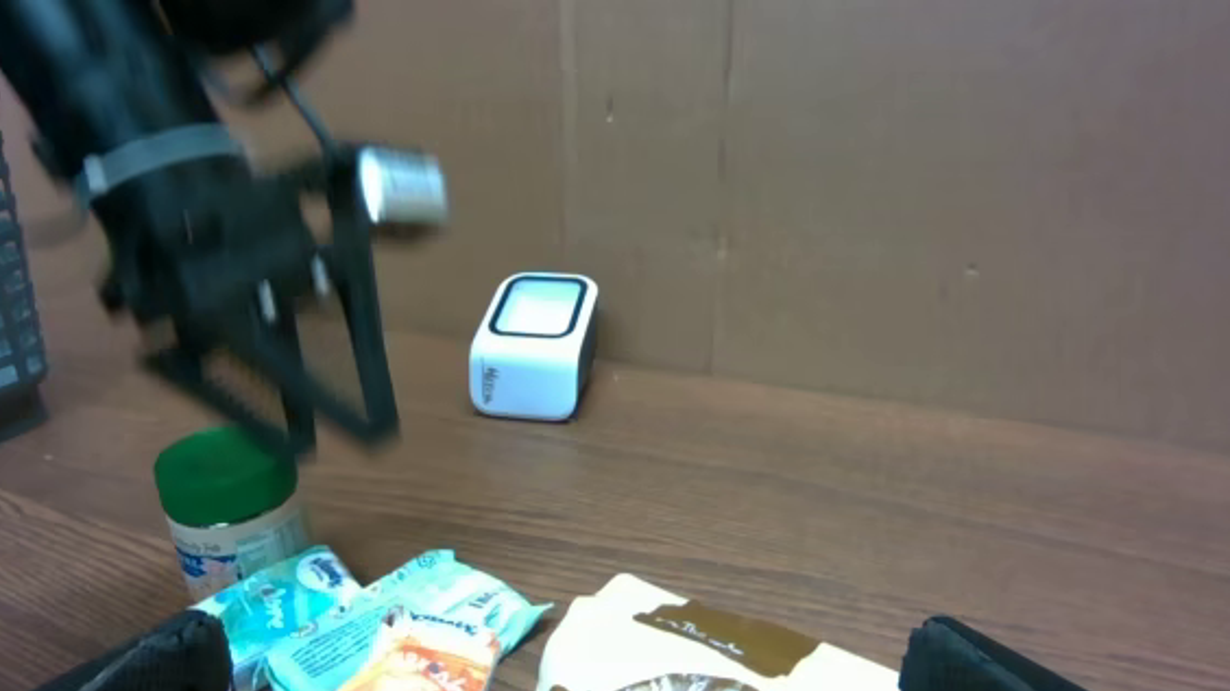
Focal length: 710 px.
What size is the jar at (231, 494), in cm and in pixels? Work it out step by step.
True size ≈ 7.9 cm
Edge pixels: (212, 430), (254, 572)
Size in pixels = √((254 − 212)² + (572 − 430)²) = 148 px
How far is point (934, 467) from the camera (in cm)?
49.1
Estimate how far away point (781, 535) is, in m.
0.428
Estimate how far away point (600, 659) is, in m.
0.312
